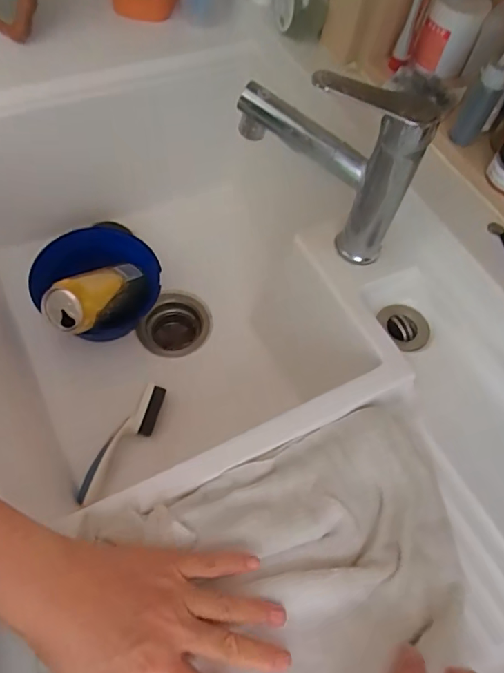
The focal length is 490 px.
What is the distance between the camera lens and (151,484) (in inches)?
16.31

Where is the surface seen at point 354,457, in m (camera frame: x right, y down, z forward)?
(0.091, 0.107, 0.436)

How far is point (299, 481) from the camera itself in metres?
0.425

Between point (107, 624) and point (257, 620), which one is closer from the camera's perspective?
point (107, 624)

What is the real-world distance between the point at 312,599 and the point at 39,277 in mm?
524

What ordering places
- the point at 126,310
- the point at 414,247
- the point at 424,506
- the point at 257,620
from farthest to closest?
1. the point at 126,310
2. the point at 414,247
3. the point at 424,506
4. the point at 257,620

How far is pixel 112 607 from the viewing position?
12.39 inches

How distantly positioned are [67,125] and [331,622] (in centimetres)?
68.0

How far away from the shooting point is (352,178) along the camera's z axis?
49.0 cm

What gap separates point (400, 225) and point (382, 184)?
0.332 ft

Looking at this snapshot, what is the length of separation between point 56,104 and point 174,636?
0.643 metres

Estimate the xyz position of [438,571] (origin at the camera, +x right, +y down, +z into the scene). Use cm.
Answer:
(14.9, 18.7, 39.4)

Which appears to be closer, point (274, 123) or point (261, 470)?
point (261, 470)

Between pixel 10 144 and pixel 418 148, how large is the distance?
21.22 inches

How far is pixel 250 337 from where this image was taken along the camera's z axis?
2.364 ft

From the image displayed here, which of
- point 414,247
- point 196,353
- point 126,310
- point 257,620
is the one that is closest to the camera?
point 257,620

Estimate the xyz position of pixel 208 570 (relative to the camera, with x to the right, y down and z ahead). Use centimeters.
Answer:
(-3.2, 16.9, 35.7)

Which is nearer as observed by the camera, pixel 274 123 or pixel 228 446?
pixel 228 446

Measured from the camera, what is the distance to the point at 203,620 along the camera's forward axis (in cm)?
34.1

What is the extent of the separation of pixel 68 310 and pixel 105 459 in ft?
0.629

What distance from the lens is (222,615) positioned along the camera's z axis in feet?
1.129

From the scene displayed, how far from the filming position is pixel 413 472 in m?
0.431

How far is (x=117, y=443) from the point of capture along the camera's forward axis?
622mm
